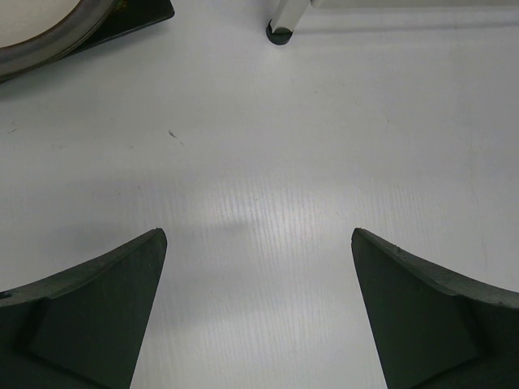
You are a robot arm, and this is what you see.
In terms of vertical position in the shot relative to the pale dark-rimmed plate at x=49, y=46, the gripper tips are further down.
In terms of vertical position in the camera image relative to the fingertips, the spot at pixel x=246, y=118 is further up.
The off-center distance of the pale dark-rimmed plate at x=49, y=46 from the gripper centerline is 13.8 centimeters to the left.
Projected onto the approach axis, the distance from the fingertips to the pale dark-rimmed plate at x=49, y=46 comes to 12.8 centimeters.
